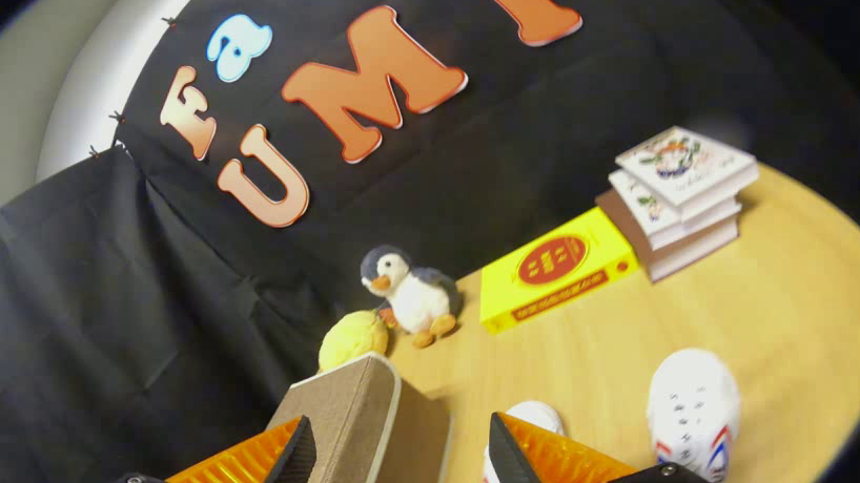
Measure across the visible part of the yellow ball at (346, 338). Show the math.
Real span ~ 13.6 cm
Edges: (322, 346), (384, 327)
Apparent span = sqrt((384 - 322)**2 + (346 - 327)**2) = 65 px
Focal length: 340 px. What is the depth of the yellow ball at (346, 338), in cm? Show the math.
Depth = focal length * real span / apparent span = 340 * 13.6 / 65 = 71.1 cm
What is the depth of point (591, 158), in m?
0.620
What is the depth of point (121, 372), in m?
0.721
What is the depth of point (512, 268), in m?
0.608
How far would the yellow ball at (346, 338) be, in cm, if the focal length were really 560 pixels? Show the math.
Depth = focal length * real span / apparent span = 560 * 13.6 / 65 = 117.2 cm
